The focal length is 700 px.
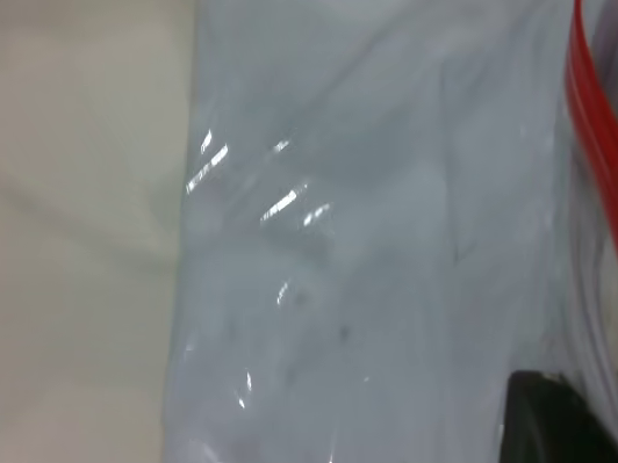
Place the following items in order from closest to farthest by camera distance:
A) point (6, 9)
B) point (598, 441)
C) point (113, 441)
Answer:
point (598, 441), point (113, 441), point (6, 9)

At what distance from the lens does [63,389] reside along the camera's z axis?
0.918ft

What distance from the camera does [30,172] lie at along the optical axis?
1.077ft

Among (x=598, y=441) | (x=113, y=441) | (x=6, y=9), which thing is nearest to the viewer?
(x=598, y=441)

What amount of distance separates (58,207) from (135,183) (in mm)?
38

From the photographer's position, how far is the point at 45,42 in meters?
0.358

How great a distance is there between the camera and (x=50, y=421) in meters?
0.276

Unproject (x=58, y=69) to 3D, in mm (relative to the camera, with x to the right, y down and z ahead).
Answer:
(-124, -81, 348)

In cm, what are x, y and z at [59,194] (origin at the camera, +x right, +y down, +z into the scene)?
(-11.3, -1.7, 31.9)

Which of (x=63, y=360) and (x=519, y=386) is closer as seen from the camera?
(x=519, y=386)

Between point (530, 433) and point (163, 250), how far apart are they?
20.7 cm

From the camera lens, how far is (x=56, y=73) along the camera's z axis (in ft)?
1.140

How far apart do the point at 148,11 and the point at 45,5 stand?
61mm

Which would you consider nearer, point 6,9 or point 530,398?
point 530,398

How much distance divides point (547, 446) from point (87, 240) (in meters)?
0.243

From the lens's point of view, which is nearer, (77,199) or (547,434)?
(547,434)

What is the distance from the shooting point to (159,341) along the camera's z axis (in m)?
0.274

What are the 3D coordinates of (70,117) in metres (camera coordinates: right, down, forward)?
(-0.114, -0.054, 0.335)

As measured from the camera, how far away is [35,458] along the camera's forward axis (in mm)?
271

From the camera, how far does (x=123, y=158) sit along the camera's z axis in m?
0.317

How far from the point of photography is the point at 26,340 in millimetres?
293

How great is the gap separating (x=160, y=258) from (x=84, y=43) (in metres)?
0.130

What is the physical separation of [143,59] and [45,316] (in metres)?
0.128
